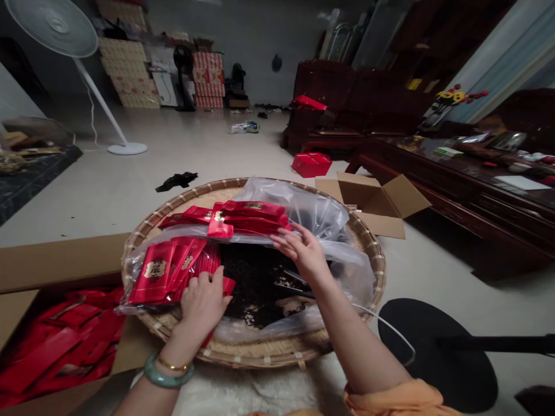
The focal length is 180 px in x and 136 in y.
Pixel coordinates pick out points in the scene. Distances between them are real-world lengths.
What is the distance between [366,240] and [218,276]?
448 mm

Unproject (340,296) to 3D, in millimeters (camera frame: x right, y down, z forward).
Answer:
(97, 182, 288)

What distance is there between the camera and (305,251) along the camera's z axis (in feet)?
1.03

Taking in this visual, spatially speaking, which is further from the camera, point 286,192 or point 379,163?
point 379,163

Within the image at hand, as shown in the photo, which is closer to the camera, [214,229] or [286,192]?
[214,229]

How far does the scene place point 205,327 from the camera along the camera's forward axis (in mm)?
279

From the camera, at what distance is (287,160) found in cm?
209.8

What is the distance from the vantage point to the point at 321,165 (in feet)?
5.81

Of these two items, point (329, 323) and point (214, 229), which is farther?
point (214, 229)

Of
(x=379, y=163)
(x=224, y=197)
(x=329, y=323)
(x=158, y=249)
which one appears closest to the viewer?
(x=329, y=323)

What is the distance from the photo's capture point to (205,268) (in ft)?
1.35

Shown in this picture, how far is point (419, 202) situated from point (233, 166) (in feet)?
5.50

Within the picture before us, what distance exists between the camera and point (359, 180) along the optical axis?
1.22 metres

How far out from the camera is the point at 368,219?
0.88 metres

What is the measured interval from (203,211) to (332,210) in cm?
36.5

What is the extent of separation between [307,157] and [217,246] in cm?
156.7

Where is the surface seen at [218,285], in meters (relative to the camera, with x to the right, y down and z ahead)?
(-0.115, 0.199, 0.343)

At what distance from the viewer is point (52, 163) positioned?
126.6cm

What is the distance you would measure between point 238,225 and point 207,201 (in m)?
0.32

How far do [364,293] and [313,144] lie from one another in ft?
5.91

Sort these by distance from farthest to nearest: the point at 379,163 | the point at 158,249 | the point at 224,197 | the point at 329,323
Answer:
the point at 379,163, the point at 224,197, the point at 158,249, the point at 329,323

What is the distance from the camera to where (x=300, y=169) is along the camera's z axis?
181.2 centimetres

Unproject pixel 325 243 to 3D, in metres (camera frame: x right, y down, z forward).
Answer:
(0.108, 0.109, 0.422)
